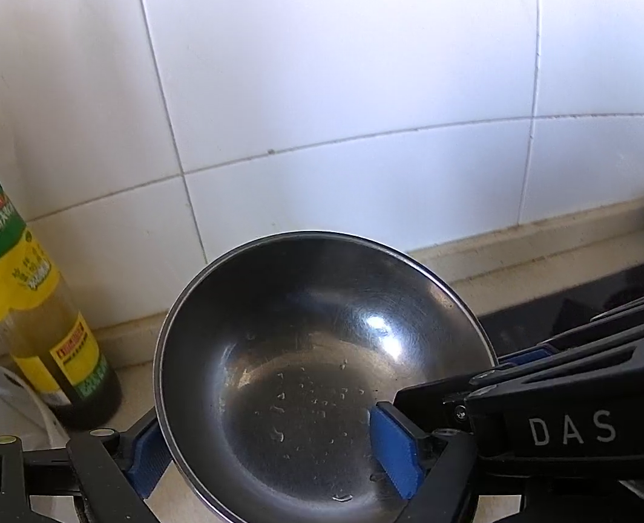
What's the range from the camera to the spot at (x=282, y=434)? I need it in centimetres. Looks like 13.7 centimetres.
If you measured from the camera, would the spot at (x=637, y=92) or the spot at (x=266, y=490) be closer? I'd say the spot at (x=266, y=490).
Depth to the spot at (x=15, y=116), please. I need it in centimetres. About 25.8 centimetres from the camera.
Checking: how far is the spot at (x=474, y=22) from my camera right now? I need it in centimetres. The camera is 32.5 centimetres from the spot at (x=474, y=22).
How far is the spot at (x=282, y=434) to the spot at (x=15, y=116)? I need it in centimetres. My estimate is 28.8 centimetres.
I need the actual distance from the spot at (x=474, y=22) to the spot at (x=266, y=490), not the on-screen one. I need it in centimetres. About 36.7 centimetres.
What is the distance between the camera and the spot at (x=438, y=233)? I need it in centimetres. Somewhere near 43.5 centimetres.
